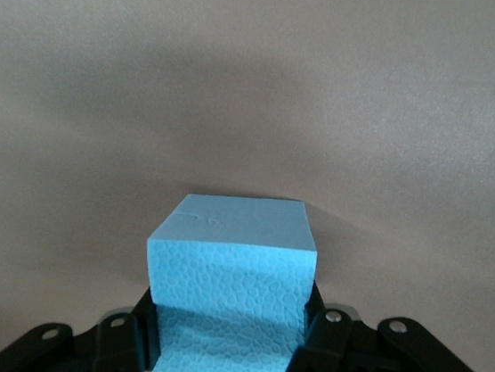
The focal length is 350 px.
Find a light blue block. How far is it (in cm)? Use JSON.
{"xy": [232, 260], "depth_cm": 12.2}
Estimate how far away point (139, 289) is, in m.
0.191
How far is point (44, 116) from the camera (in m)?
0.177
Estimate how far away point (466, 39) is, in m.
0.158
